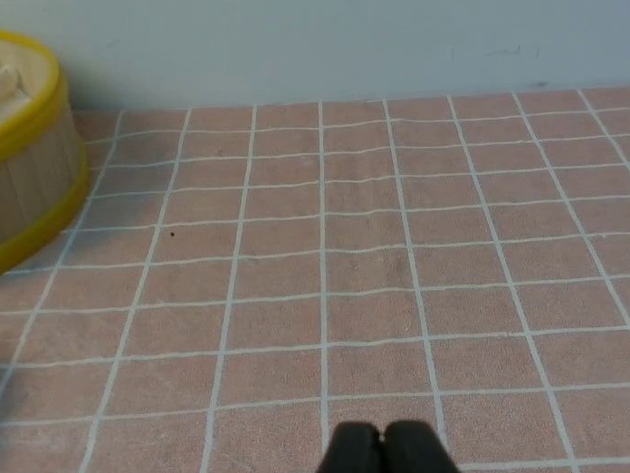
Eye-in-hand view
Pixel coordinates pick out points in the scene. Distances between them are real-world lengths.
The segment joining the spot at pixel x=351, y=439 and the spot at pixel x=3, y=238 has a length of 0.375 meters.
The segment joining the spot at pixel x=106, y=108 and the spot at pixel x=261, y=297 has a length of 0.269 meters.
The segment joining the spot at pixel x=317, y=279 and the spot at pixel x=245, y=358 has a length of 0.066 meters.
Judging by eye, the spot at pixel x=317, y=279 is 0.417 meters from the camera.
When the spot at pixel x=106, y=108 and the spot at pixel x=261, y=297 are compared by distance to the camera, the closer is the spot at pixel x=261, y=297.
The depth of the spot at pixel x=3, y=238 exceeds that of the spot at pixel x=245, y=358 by 0.072 meters.
